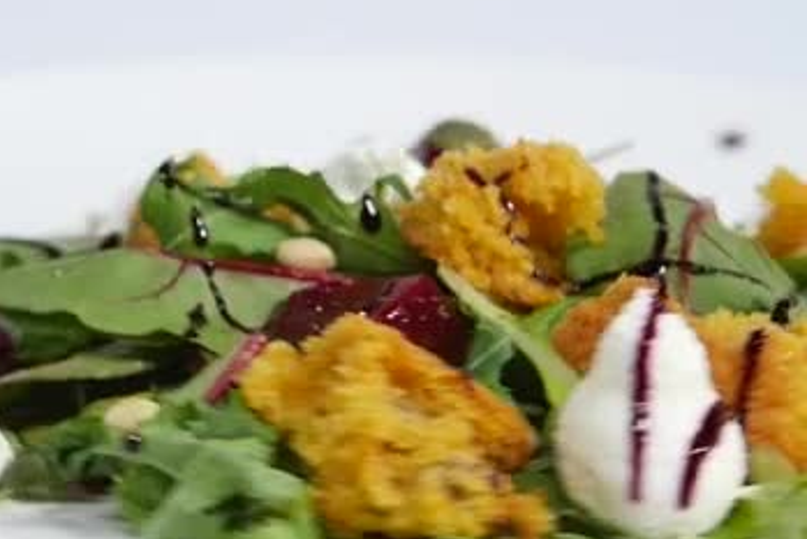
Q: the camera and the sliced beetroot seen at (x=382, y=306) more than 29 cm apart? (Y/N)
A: Y
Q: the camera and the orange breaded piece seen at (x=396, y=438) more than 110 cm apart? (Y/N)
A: N
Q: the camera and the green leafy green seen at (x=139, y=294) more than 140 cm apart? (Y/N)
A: N
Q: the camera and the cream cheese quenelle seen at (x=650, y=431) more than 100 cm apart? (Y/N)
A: N
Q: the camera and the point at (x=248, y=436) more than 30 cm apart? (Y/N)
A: Y
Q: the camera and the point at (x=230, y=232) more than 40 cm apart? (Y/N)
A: Y
